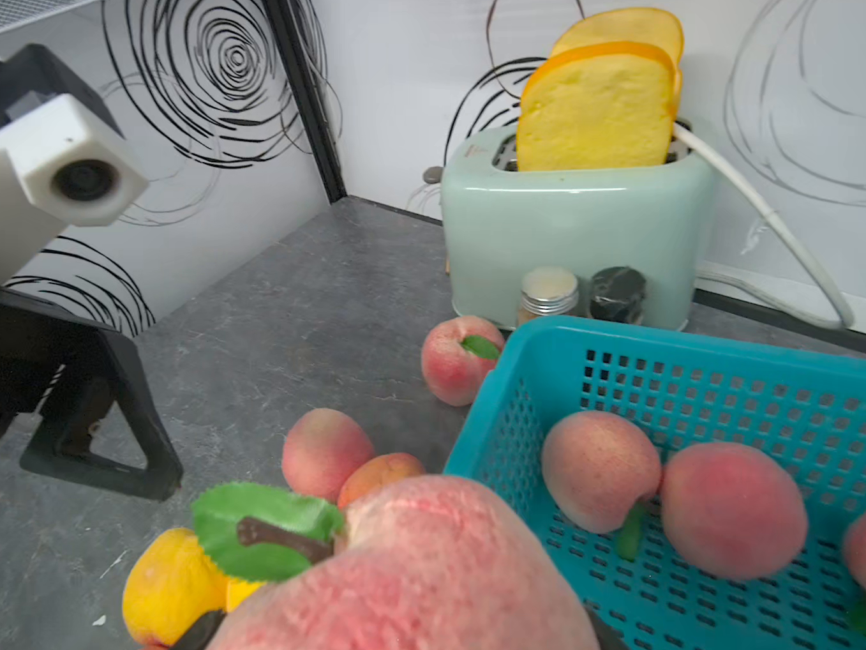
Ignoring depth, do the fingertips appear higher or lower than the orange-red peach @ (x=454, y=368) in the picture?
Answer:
In the picture, the fingertips appear lower than the orange-red peach @ (x=454, y=368).
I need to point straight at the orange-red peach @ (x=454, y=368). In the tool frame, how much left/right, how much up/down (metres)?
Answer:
Shift 0.047 metres right and 0.094 metres down.
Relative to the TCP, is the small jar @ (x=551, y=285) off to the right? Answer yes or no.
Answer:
yes
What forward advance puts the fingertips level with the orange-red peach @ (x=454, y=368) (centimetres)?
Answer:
25.7 centimetres or so.
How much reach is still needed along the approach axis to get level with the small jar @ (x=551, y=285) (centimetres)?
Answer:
25.0 centimetres forward.
